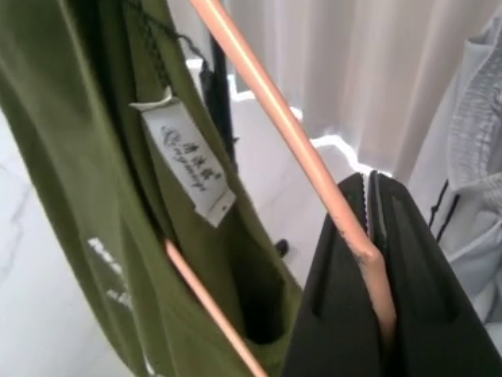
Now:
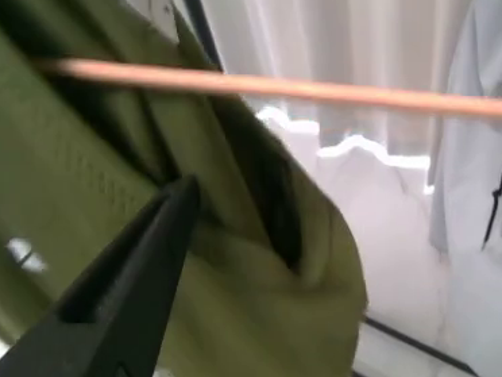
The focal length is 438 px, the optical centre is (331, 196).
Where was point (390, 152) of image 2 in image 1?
[359, 159]
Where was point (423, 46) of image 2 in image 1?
[409, 70]
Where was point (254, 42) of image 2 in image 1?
[255, 29]
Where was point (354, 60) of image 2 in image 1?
[348, 66]
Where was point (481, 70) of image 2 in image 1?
[442, 107]
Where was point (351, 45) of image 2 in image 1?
[345, 53]
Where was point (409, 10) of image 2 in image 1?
[403, 35]
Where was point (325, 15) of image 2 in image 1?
[327, 21]
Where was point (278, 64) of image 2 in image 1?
[274, 55]
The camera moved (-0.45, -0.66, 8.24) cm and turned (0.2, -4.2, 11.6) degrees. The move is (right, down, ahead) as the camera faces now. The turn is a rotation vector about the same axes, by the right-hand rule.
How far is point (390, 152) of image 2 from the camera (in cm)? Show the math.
Match in image 1: (359, 159)
Lens distortion: small
With the camera's turn undone = (359, 159) rotated by (-0.2, 4.2, -11.6) degrees = (383, 152)
Parallax in x = 383 − 390 = -7 px, too small to triangulate
Depth by eye ≈ 152.2 cm
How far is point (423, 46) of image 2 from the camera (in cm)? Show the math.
Match in image 1: (409, 70)
Lens distortion: small
With the camera's turn undone = (409, 70) rotated by (-0.2, 4.2, -11.6) degrees = (415, 53)
Parallax in x = 415 − 423 = -8 px, too small to triangulate
Depth by eye ≈ 113.9 cm
